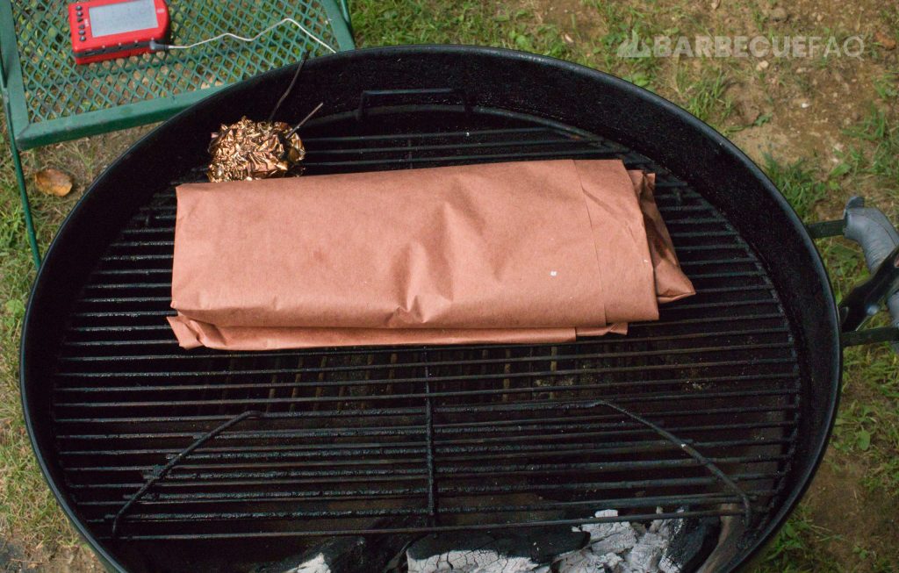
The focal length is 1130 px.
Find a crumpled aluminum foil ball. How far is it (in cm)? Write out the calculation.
Pixel: (255, 151)
Endpoints: (211, 154), (302, 146)
Size in pixels = sqrt((302 - 211)**2 + (154 - 146)**2) = 91 px
Physical size ~ 6.7 cm
Distance from the camera = focal length * physical size / size in pixels = 1130 * 6.7 / 91 = 83.2 cm
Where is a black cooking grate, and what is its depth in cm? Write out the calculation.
Pixel: (425, 397)
Endpoints: (53, 408), (797, 370)
Size in pixels = sqrt((797 - 53)**2 + (408 - 370)**2) = 745 px
Physical size ~ 54.8 cm
Distance from the camera = focal length * physical size / size in pixels = 1130 * 54.8 / 745 = 83.1 cm
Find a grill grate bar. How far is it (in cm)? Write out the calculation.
Pixel: (440, 395)
Endpoints: (62, 406), (795, 390)
Size in pixels = sqrt((795 - 62)**2 + (406 - 390)**2) = 733 px
Physical size ~ 51.2 cm
Distance from the camera = focal length * physical size / size in pixels = 1130 * 51.2 / 733 = 78.9 cm
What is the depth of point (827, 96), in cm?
116.6
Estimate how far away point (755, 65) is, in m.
1.180
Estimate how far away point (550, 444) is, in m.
0.797
